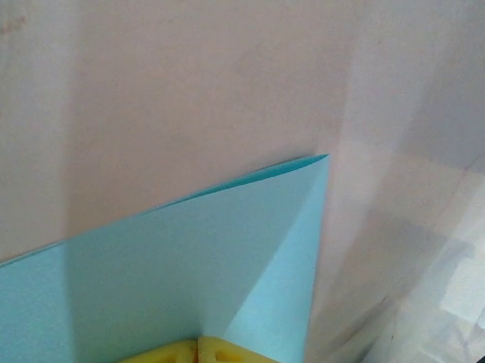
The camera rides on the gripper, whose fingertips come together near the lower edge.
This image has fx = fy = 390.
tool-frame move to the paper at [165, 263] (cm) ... 0.5 left, 2.9 up, 0.4 back
